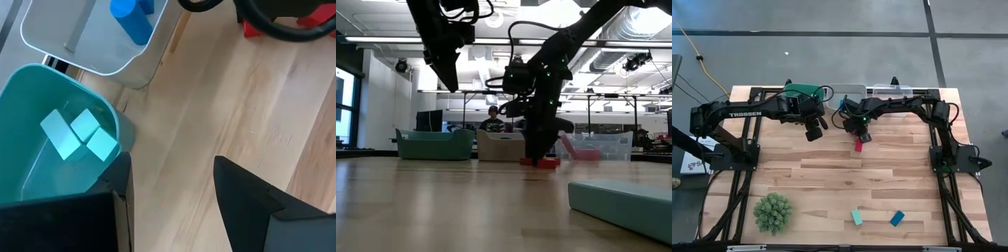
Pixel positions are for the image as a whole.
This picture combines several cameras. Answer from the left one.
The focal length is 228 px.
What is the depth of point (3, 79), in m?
1.432
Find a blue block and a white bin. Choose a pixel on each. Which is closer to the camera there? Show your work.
Blue block: pixel (132, 17), depth ≈ 23.9 cm
White bin: pixel (86, 48), depth ≈ 30.7 cm
Compare the depths: 23.9 < 30.7
Answer: blue block
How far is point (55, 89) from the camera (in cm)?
27.6
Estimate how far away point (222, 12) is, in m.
0.272
